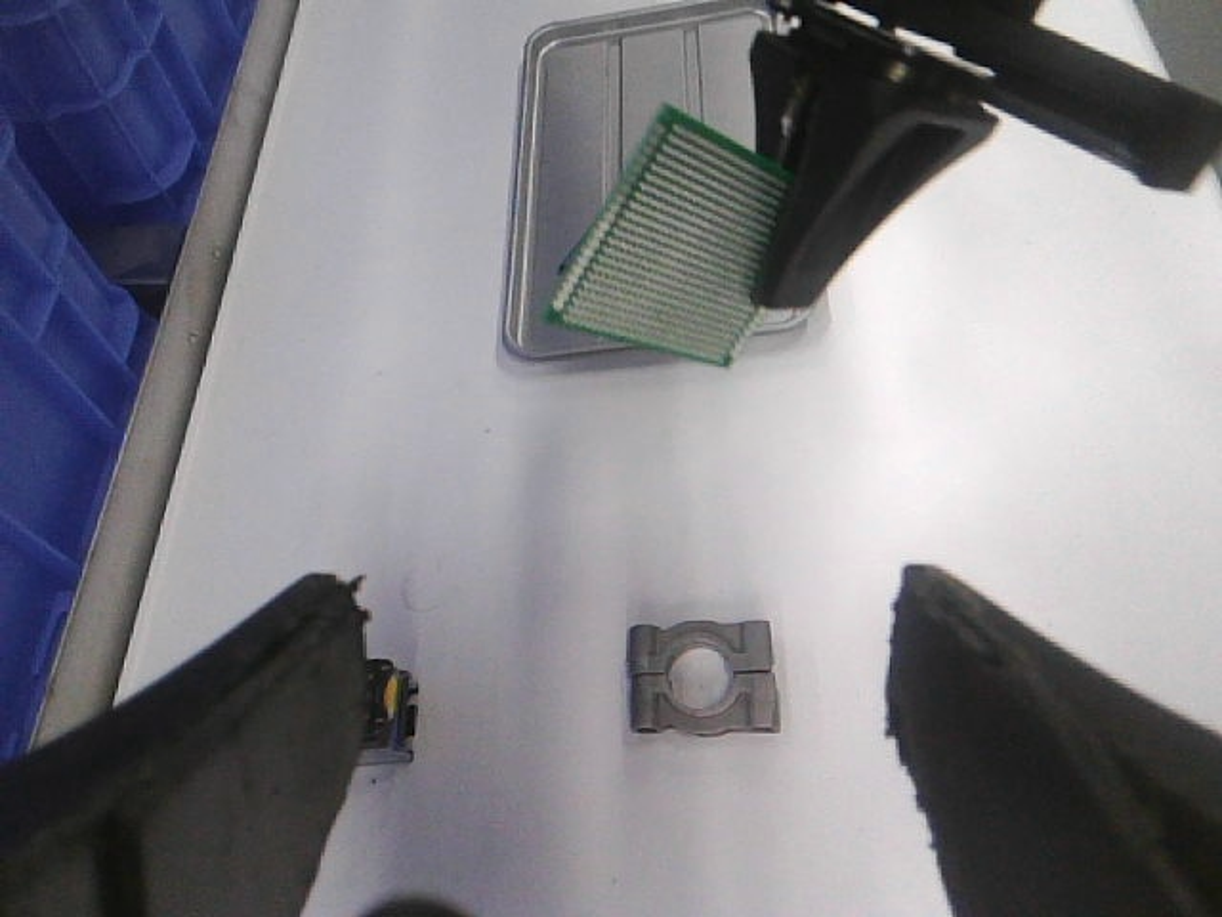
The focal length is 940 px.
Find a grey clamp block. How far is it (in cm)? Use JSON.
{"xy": [749, 707], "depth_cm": 33.0}
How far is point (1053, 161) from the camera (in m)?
0.443
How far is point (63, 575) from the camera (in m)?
0.372
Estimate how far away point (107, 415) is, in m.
0.403
